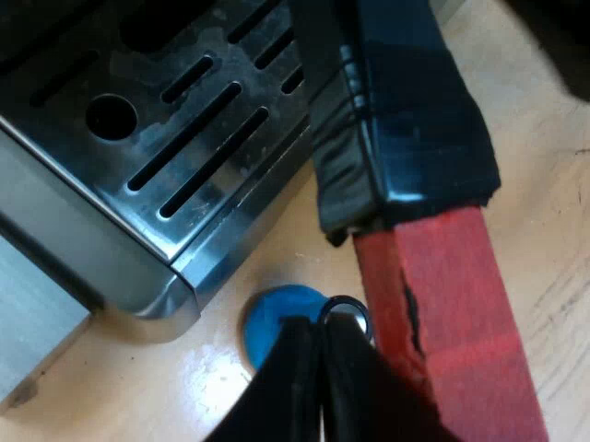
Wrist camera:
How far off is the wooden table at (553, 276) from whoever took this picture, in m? 0.348 meters
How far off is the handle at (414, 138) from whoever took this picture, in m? 0.092 meters
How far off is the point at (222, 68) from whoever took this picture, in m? 0.241 meters
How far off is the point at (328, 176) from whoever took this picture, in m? 0.102 meters
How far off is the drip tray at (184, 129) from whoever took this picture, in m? 0.228 meters
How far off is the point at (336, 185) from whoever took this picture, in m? 0.099 meters
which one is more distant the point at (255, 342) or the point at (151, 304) the point at (255, 342)
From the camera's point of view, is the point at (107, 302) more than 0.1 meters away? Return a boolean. true
